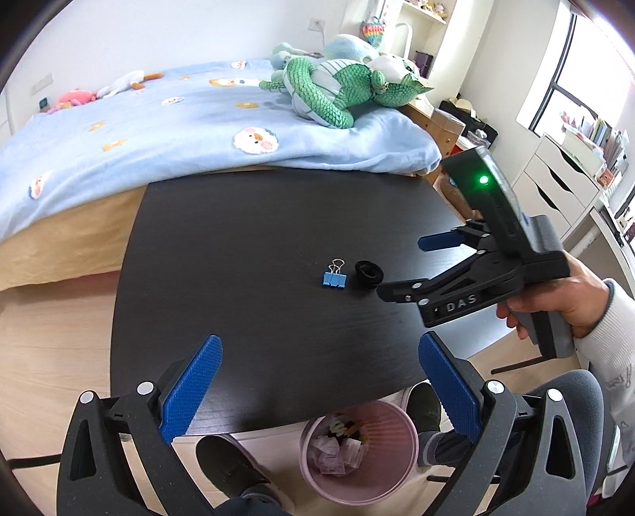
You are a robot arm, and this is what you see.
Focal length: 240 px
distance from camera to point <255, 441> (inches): 18.1
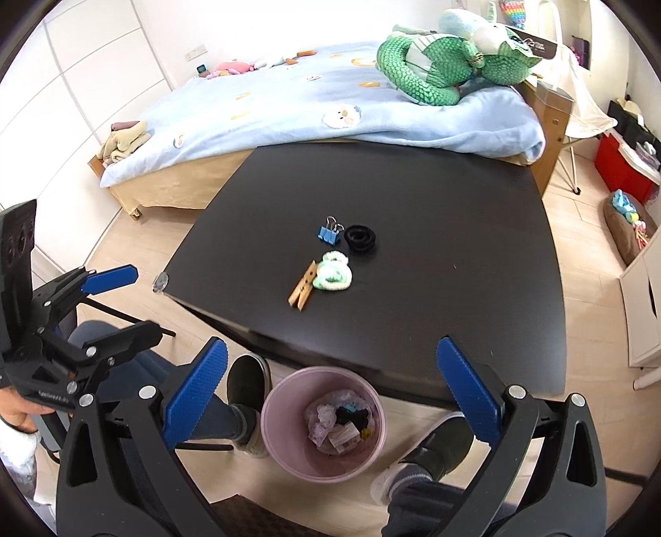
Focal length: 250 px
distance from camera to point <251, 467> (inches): 19.1
